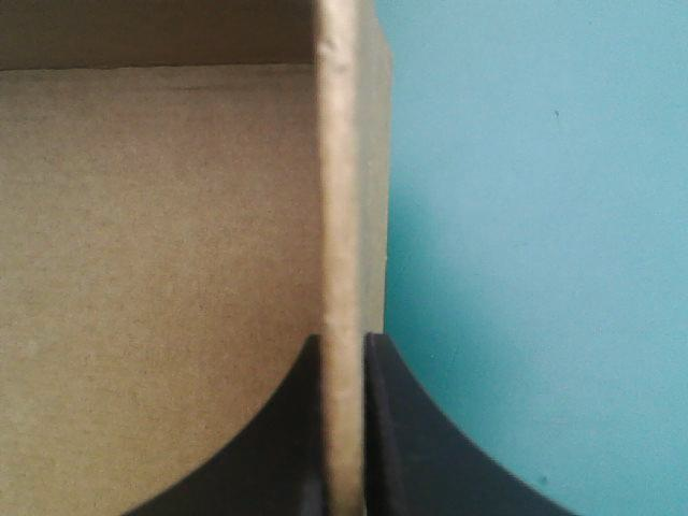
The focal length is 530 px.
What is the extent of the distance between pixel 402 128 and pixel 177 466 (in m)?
0.182

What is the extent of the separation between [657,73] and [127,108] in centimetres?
23.5

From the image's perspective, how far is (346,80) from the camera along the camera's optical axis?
0.234 feet

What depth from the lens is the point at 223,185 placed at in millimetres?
174

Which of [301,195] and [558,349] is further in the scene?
[558,349]

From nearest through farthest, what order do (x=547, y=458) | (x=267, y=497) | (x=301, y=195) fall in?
(x=267, y=497) < (x=301, y=195) < (x=547, y=458)

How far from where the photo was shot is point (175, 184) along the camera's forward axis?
6.91 inches

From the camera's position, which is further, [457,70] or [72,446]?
[457,70]

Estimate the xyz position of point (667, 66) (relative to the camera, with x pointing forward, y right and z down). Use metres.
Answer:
(0.253, 0.153, -0.079)

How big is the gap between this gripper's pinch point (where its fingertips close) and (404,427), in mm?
42

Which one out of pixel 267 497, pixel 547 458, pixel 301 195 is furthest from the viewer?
pixel 547 458

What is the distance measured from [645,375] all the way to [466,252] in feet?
0.314

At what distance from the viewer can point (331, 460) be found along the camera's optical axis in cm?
8.3

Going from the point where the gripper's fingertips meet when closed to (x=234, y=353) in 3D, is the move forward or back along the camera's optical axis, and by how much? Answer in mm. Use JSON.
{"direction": "forward", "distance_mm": 59}

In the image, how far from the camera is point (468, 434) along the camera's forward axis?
251 millimetres

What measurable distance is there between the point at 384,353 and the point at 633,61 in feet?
0.734

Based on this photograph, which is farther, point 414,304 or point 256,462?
point 414,304

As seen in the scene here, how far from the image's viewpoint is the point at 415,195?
26.7cm

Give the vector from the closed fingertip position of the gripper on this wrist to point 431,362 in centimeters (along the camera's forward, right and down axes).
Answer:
(13.5, 4.2, 3.1)

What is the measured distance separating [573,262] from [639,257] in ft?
0.093

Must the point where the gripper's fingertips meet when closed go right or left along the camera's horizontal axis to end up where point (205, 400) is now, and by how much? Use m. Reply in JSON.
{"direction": "left", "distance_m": 0.049}

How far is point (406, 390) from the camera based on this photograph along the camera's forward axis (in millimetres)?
93

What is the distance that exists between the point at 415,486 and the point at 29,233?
167 mm

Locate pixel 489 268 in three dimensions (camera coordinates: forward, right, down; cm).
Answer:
(25.8, 7.1, 1.7)

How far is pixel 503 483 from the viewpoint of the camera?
0.067m

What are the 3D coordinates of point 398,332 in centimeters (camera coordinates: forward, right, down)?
(26.2, 2.7, 4.9)

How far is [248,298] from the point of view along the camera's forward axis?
17.9 centimetres
